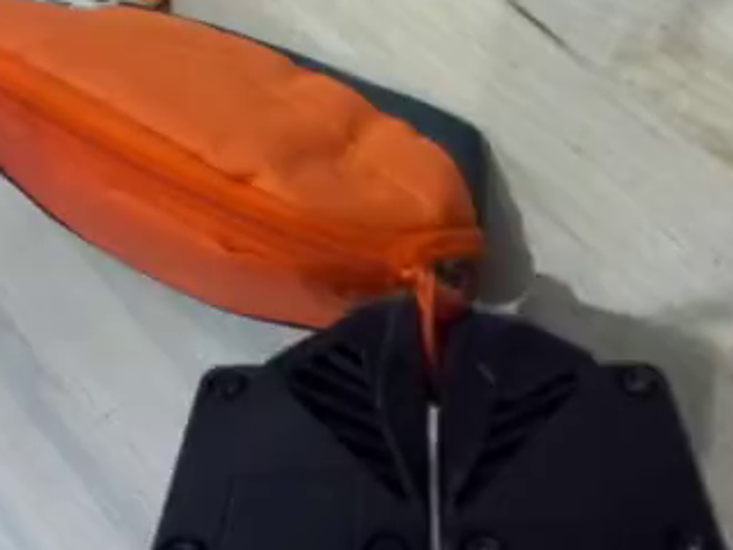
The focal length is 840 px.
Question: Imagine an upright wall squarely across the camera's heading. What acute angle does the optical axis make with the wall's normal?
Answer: 62 degrees

